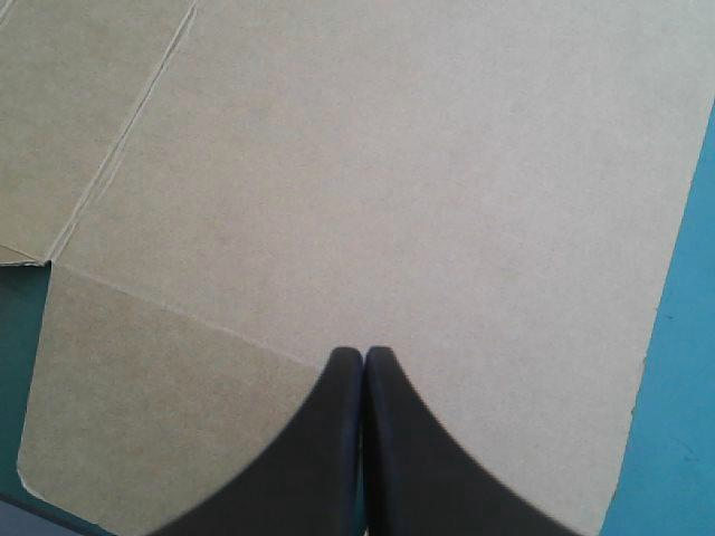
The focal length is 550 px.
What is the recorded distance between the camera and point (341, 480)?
71 millimetres

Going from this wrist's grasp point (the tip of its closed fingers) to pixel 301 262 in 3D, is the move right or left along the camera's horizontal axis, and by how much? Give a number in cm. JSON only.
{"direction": "left", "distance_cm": 2.9}

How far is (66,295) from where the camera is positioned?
26.7 cm

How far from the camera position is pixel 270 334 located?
0.865 feet

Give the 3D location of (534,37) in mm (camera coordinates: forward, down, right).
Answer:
(305, -112, 98)

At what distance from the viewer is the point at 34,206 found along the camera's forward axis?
27.8 centimetres

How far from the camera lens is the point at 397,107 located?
294mm

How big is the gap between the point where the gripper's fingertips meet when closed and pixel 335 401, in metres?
0.030

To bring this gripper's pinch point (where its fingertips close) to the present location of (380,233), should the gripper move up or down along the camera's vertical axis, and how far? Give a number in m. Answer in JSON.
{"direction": "up", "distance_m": 0.036}

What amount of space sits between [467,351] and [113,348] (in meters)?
0.167

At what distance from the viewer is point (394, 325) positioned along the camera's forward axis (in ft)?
0.871

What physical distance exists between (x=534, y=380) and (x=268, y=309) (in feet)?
0.426

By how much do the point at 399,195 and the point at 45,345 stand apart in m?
0.184

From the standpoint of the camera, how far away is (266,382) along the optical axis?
258mm

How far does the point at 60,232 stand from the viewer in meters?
0.275

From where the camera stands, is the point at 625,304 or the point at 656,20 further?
the point at 656,20

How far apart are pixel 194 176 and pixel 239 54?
0.074m

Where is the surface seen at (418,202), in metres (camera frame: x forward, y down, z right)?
(0.281, -0.020, 0.032)

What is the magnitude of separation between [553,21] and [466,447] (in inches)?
9.04

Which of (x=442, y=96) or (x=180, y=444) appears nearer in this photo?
(x=180, y=444)

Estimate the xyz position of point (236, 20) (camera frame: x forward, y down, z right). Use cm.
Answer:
(30.6, -12.2, -6.6)

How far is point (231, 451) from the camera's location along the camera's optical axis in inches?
9.86

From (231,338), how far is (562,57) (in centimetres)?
22.8

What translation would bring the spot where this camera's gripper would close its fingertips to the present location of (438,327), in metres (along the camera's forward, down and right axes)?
(0.143, 0.009, 0.038)

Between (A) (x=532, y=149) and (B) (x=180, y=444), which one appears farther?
(A) (x=532, y=149)
